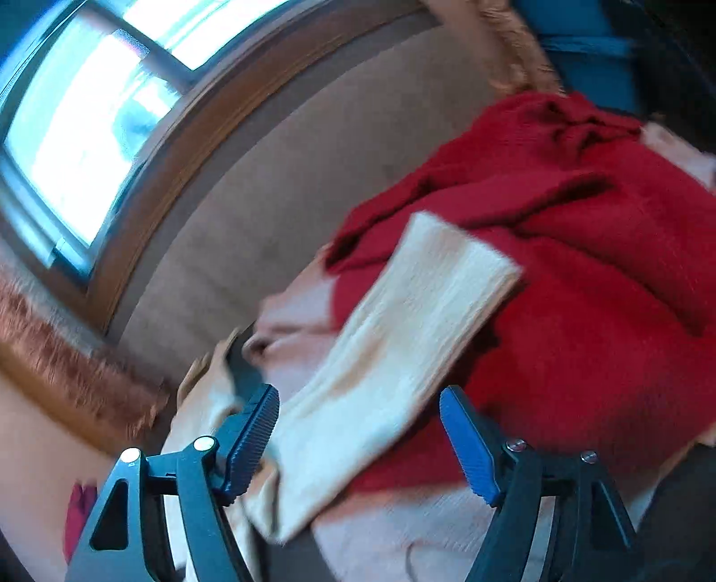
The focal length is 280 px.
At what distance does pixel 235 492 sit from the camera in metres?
0.061

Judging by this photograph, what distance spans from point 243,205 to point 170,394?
25.67 inches

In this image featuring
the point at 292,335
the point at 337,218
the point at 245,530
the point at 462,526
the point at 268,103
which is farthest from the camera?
the point at 337,218

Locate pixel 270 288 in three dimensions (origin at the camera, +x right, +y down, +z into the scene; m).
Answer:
(-0.233, -0.047, 0.724)

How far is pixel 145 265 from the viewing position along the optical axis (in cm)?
60.0

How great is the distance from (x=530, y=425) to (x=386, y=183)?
579 mm

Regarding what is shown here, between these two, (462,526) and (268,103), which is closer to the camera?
(462,526)

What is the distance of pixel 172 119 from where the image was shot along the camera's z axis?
0.438m

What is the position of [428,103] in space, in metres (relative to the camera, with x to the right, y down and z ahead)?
(0.154, -0.431, 0.456)

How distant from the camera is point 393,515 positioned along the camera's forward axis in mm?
134

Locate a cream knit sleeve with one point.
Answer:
(403, 340)

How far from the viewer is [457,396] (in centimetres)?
9.9

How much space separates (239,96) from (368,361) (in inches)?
24.17

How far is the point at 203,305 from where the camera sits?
714mm

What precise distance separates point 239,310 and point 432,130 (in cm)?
69.2

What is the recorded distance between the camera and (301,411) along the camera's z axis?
236 mm

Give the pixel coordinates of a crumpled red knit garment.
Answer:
[582,251]

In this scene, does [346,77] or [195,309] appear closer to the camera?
[346,77]

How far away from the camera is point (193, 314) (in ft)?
2.361
